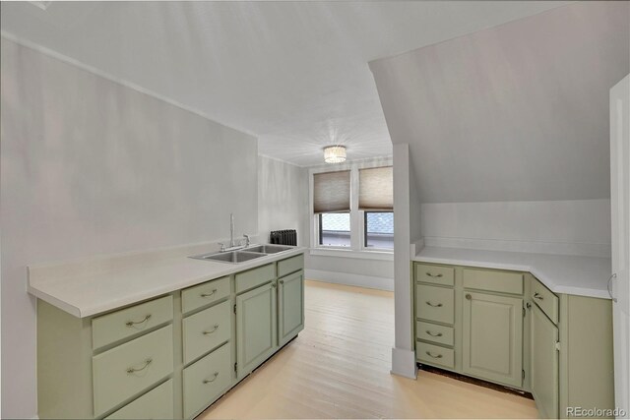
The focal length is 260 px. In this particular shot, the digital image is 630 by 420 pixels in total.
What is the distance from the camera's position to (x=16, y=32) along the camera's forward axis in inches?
55.4

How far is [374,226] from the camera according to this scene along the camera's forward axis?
15.1 ft

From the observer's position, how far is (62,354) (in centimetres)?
130

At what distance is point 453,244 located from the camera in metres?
2.66

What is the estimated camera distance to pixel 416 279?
7.33 ft

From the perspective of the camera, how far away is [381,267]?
431 centimetres

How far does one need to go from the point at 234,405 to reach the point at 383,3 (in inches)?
99.3

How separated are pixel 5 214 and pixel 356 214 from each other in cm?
395

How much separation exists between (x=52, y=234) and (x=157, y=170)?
78 centimetres

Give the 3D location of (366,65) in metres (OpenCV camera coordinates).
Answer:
(0.34, -0.94, 1.72)

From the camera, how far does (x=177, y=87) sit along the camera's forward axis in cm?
199

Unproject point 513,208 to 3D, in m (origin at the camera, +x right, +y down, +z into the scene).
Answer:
(1.83, -0.02, 2.43)

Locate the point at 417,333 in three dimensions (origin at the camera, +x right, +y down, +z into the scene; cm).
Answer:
(87, 105, 223)

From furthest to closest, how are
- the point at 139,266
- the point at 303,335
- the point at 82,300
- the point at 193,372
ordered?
the point at 303,335, the point at 139,266, the point at 193,372, the point at 82,300

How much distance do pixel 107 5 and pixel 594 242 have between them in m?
3.59

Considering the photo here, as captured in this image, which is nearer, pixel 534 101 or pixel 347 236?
pixel 534 101

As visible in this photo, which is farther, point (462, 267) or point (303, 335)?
point (303, 335)

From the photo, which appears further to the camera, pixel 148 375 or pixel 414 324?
pixel 414 324

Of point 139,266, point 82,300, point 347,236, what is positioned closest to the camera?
point 82,300

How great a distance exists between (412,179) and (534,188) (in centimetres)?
98

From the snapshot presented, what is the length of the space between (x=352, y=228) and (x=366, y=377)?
8.83 ft

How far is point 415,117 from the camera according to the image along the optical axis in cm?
201

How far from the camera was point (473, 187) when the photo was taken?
2404mm
